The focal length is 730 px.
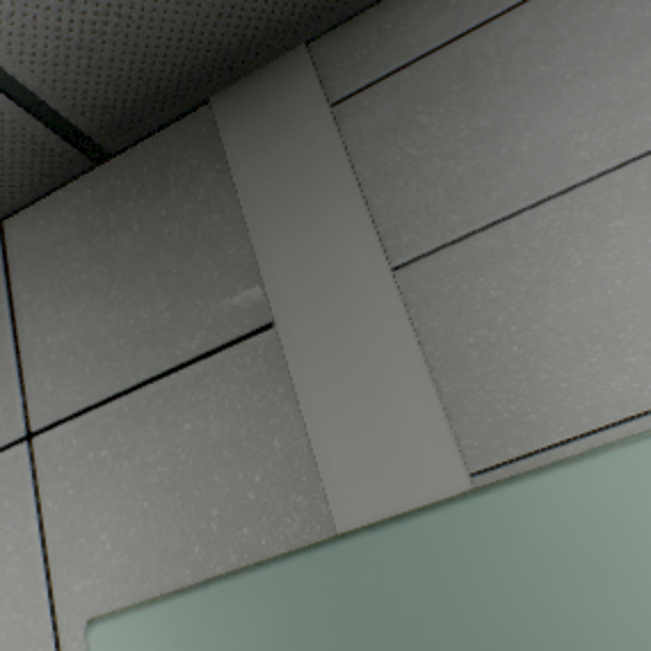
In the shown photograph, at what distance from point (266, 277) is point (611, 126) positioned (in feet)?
2.69

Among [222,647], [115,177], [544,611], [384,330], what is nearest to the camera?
[544,611]

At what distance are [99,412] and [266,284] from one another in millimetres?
557

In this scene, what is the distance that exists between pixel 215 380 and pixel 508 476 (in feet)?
2.35

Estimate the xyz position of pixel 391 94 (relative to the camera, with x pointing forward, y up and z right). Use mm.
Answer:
(1798, 555, 157)

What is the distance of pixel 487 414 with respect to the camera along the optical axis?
4.88 feet

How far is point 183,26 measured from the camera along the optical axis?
1.76 meters

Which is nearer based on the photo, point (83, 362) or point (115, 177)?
point (83, 362)

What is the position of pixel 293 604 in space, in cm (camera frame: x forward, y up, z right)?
(131, -51, -6)

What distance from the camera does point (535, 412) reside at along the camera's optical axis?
57.2 inches

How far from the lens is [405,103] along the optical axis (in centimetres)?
178

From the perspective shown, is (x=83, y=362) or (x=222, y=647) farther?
(x=83, y=362)

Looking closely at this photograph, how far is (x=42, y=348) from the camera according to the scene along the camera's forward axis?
6.54ft

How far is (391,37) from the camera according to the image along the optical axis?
185 cm

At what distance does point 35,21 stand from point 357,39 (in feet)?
2.54

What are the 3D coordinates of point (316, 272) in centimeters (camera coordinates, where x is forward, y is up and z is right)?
(170, 12, -2)

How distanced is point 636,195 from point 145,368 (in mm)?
1195

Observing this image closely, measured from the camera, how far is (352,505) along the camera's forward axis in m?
1.51

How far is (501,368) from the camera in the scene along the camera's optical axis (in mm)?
1504

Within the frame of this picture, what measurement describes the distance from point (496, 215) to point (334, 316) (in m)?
0.41

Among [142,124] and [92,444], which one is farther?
[142,124]

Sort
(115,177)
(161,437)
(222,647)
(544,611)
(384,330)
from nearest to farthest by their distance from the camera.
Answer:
1. (544,611)
2. (222,647)
3. (384,330)
4. (161,437)
5. (115,177)

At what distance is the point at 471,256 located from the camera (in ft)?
5.24
